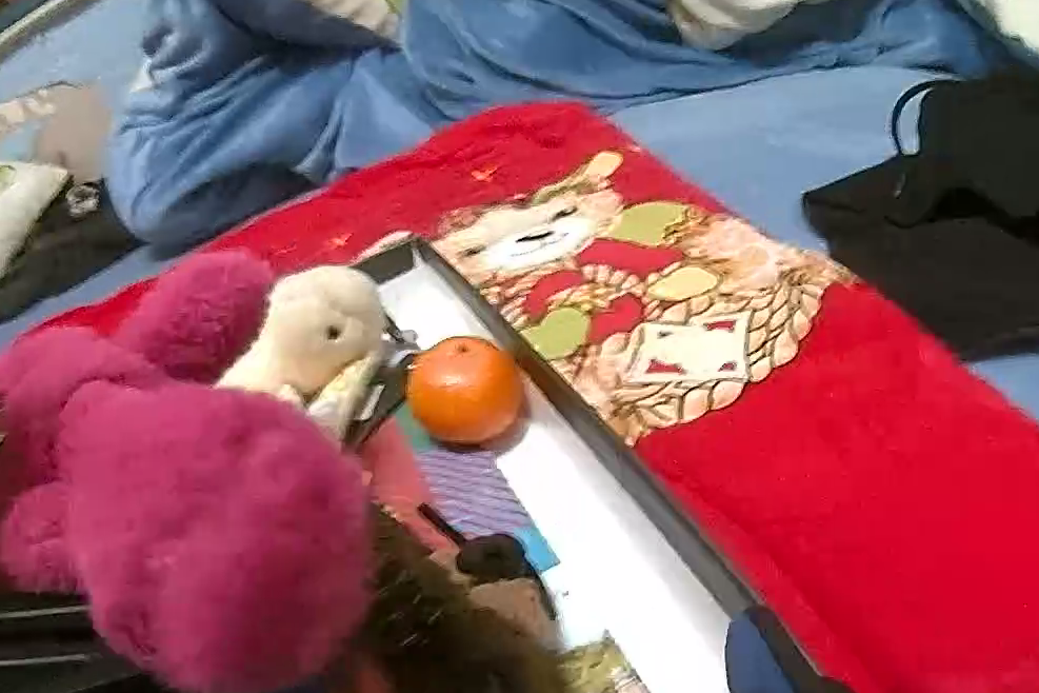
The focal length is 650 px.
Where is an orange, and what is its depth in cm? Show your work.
Location: (463, 385)
Opposite edges: (415, 416), (516, 365)
Size in the image = sqrt((516 - 415)^2 + (416 - 365)^2) = 113 px
Actual size: about 3.8 cm
Depth = focal length * actual size / size in the image = 650 * 3.8 / 113 = 21.9 cm
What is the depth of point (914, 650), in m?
0.129
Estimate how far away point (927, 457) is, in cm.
16.6
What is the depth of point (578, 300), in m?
0.288
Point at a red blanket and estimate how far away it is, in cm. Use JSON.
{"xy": [990, 590], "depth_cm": 12.9}
